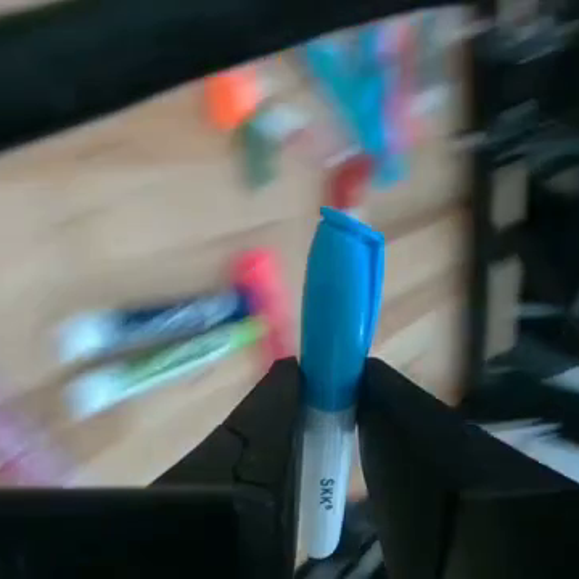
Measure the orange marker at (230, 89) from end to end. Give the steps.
Real span ≈ 2.9 cm
Opposite edges: (225, 71), (241, 123)
Apparent span = sqrt((241 - 225)^2 + (123 - 71)^2) = 54 px
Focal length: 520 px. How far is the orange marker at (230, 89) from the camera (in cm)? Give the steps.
Depth = focal length * real span / apparent span = 520 * 2.9 / 54 = 27.9 cm
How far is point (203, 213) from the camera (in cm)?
28.7
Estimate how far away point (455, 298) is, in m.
0.598
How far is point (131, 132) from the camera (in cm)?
24.5
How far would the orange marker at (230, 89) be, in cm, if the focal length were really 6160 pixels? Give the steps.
Depth = focal length * real span / apparent span = 6160 * 2.9 / 54 = 330.8 cm
